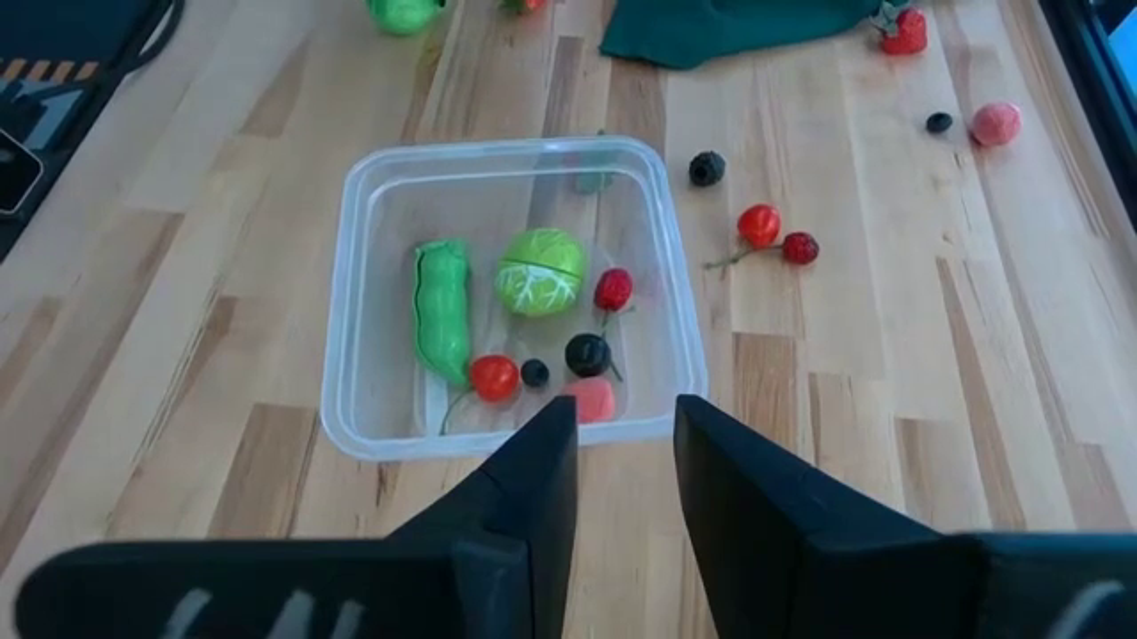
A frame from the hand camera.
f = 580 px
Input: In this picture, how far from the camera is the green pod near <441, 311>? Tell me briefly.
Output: Around 31.6cm.
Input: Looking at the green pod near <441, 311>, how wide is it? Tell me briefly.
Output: I'd estimate 3.0cm.
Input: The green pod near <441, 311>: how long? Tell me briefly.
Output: My estimate is 8.0cm.
